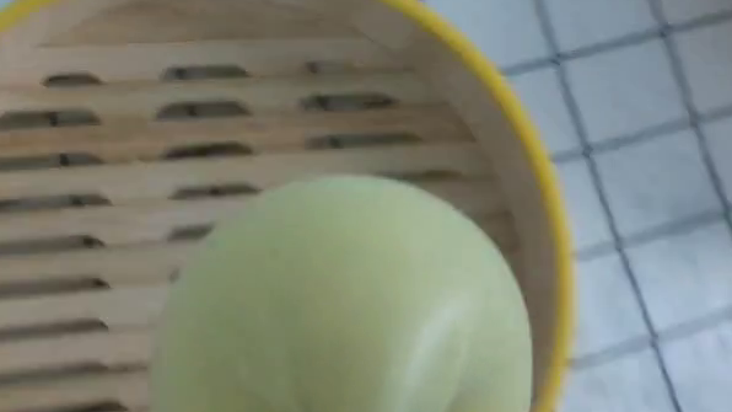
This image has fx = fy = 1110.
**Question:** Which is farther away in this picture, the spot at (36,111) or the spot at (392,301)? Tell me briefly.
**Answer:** The farther one is the spot at (36,111).

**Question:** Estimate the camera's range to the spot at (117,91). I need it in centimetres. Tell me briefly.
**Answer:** 37.0 cm, roughly.

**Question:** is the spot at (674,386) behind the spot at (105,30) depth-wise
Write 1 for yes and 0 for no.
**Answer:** 1

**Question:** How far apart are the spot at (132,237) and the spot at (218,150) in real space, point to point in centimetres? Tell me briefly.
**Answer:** I'd say 4.2 cm.

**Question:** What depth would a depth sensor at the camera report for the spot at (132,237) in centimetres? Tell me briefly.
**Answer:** Close to 36.1 cm.

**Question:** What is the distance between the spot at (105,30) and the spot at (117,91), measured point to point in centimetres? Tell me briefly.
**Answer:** My estimate is 2.1 cm.

